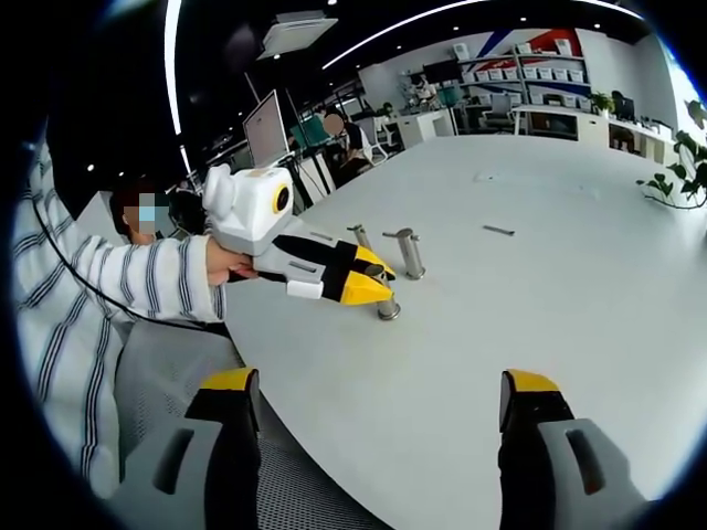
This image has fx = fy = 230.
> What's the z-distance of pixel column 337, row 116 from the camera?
about 1.971 meters
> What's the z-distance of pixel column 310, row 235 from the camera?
about 0.239 meters
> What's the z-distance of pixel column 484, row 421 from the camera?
about 0.141 meters
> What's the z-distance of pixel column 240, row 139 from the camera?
about 4.005 meters
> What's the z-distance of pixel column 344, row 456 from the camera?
about 0.153 meters
